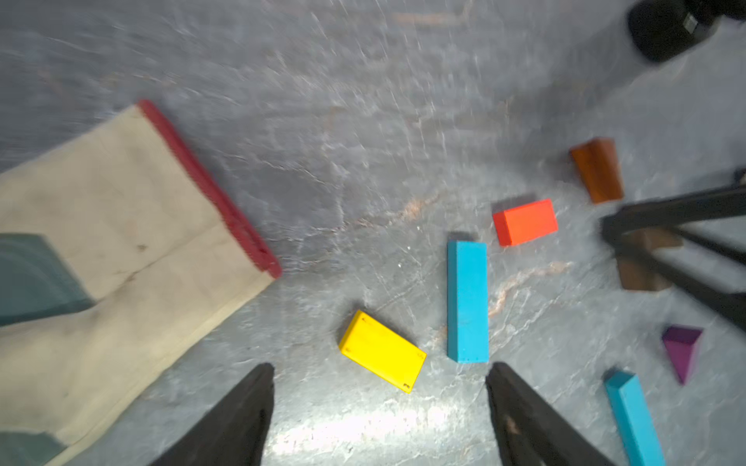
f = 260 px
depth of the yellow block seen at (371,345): 0.184 m
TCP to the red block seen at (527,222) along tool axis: 0.154 m
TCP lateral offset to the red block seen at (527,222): right 0.138 m
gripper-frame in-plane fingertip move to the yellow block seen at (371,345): left 0.003 m and down 0.063 m
